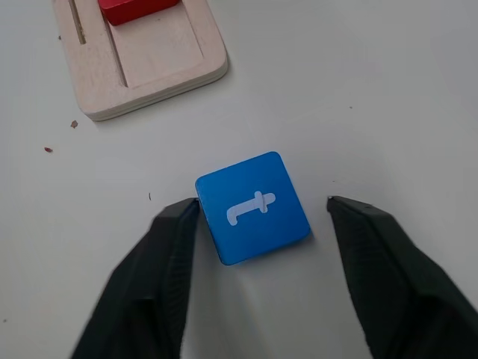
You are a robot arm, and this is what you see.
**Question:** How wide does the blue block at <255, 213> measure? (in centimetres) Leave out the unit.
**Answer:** 3.0

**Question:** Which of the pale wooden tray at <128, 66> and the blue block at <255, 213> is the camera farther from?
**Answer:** pale wooden tray

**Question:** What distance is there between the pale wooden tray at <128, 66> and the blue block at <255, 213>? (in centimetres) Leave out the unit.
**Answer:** 8.3

